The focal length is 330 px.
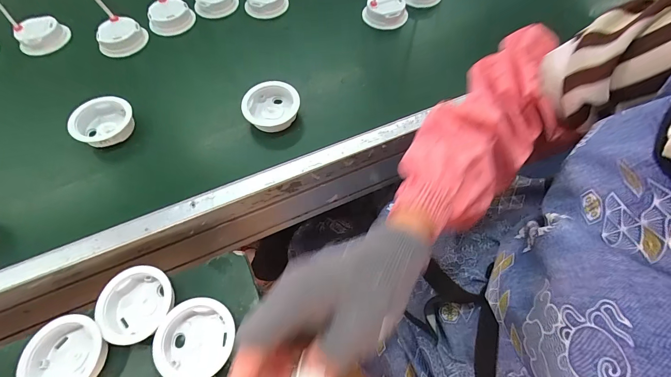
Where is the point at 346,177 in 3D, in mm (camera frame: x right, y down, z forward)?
(15, -15, 437)

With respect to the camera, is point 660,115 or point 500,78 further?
point 500,78

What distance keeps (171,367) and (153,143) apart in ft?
1.69

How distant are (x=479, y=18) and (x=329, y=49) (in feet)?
1.01

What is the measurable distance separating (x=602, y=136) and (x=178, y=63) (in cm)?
59.3

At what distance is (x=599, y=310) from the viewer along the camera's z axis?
0.17m

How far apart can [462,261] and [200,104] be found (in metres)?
0.56

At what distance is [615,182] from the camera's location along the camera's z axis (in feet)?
0.69

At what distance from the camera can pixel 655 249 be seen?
18.0 centimetres

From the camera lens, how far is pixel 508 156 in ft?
0.98

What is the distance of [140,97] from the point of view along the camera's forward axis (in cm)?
61.4

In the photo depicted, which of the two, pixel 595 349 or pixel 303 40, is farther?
pixel 303 40

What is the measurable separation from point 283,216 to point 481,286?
0.857ft

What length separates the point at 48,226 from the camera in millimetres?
641

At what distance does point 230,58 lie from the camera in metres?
0.56

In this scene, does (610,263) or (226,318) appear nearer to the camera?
(610,263)

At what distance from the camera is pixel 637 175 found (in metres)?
0.19

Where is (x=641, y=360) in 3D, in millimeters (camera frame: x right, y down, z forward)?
(145, 81, 154)

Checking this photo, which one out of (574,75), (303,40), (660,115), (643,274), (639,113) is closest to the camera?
(643,274)

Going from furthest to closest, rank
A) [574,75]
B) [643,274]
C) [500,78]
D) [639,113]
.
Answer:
[500,78], [574,75], [639,113], [643,274]

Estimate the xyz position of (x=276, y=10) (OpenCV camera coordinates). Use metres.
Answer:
(-0.096, -0.289, 0.528)

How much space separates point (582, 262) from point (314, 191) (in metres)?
0.30

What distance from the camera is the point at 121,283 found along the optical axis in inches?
13.25
